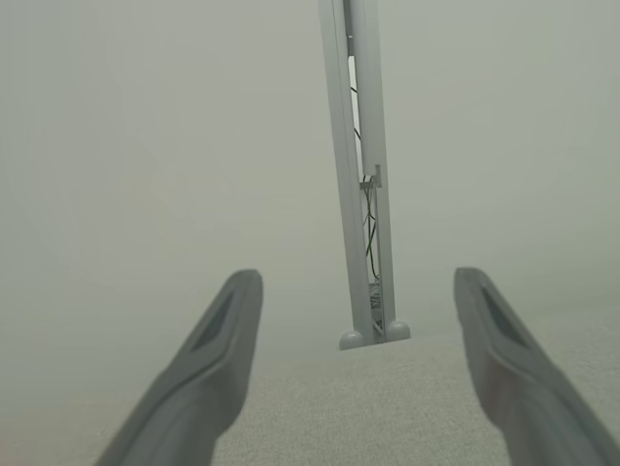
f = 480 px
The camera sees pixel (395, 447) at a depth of 324 mm.
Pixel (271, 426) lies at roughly 373 mm from the camera.
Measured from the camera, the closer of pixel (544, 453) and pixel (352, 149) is pixel (544, 453).
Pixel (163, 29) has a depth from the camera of 603 mm.
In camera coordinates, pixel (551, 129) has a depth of 674 mm.
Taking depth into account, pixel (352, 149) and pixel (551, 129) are 299 mm apart.
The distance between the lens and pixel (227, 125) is 644 mm.
